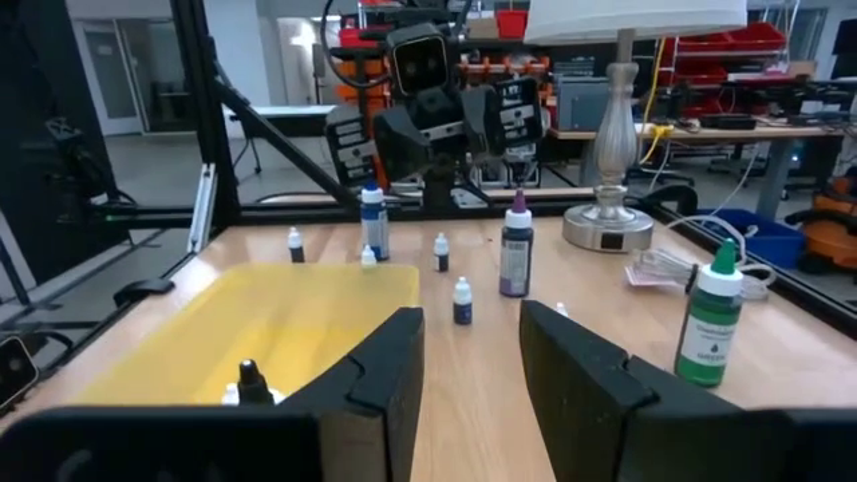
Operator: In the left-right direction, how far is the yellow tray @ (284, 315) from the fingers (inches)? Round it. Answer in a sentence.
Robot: The arm's lateral step to align the jaws with the yellow tray @ (284, 315) is 6 inches to the left.
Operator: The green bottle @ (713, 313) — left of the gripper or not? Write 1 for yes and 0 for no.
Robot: 0
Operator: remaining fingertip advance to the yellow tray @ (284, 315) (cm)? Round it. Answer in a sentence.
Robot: Ignoring sideways offset, the yellow tray @ (284, 315) is ahead of the fingertips along the gripper's pointing direction by 29 centimetres.
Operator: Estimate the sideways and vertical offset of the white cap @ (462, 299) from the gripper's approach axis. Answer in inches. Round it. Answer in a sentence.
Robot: To center the white cap @ (462, 299) on the tool axis, the gripper moves 1 inch to the right and 6 inches down.
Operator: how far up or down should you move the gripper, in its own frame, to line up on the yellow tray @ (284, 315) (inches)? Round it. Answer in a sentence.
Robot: The TCP, moving up or down in the end effector's frame to center on the yellow tray @ (284, 315), needs to go 7 inches down.
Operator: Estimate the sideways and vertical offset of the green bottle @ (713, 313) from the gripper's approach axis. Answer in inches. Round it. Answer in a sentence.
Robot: Aligning the claw with the green bottle @ (713, 313) in the gripper's own frame takes 8 inches to the right and 4 inches down.
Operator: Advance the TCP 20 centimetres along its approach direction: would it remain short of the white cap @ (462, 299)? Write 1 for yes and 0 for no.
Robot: 1
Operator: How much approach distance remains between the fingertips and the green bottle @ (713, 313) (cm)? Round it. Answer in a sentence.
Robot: Measured along the approach axis, the fingertips are short of the green bottle @ (713, 313) by 19 centimetres.
